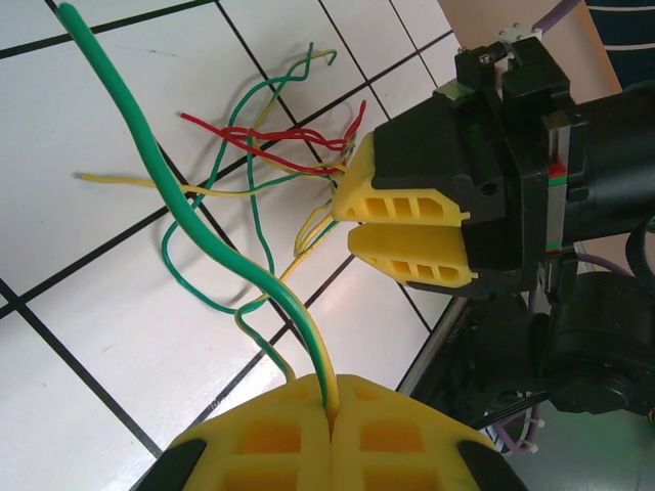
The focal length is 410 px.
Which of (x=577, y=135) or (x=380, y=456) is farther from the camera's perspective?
(x=577, y=135)

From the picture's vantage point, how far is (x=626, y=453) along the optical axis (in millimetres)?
525

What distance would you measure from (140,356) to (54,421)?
0.043 m

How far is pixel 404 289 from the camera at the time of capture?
0.330 m

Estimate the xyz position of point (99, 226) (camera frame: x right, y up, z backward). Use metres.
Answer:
(-0.113, 0.011, -0.202)

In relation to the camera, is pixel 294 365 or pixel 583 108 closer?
pixel 583 108

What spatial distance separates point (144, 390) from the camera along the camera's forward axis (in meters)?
0.200

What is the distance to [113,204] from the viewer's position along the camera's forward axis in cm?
20.7

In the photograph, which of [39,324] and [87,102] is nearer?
[39,324]

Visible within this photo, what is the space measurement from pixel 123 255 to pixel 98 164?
1.92 inches

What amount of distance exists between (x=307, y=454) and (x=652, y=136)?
0.160m

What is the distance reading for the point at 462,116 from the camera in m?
0.172

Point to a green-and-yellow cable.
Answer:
[205, 230]

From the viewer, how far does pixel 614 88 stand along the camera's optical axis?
458mm

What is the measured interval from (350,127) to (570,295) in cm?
20.9

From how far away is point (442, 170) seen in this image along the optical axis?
0.146 metres

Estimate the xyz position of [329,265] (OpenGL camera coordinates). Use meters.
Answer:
(0.002, -0.012, -0.287)

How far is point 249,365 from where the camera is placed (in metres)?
0.236
